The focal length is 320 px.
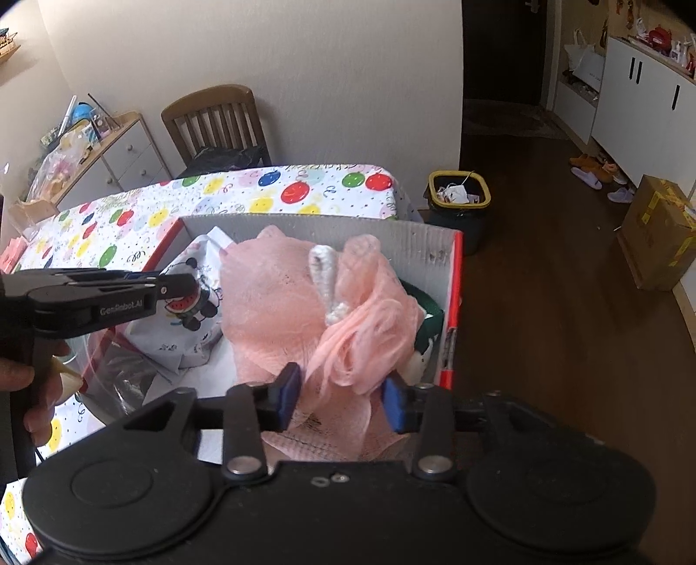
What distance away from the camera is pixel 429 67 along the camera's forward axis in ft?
2.885

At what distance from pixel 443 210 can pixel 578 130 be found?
1759mm

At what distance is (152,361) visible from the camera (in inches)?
9.31

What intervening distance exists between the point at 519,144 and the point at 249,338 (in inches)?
91.75

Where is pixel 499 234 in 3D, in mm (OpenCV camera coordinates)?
(717, -282, 1342)

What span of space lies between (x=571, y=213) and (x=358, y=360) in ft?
5.937

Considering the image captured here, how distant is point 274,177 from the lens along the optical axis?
508 millimetres

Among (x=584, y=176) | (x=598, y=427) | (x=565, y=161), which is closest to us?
(x=598, y=427)

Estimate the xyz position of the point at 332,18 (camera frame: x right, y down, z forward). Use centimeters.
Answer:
(-3.3, -90.3, 76.0)

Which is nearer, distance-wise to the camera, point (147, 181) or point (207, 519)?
point (207, 519)

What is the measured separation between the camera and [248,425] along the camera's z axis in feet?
0.236

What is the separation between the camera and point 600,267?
1147mm

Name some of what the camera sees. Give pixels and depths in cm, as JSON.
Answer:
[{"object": "box", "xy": [436, 247], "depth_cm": 25.5}, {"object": "pink loofah", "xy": [277, 305], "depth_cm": 13.7}]

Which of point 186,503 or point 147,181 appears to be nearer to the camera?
point 186,503

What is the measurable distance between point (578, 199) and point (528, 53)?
4.824 feet

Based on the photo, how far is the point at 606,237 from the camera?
1238 mm

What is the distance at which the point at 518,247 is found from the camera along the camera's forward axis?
128.2 cm

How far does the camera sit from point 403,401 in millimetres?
95
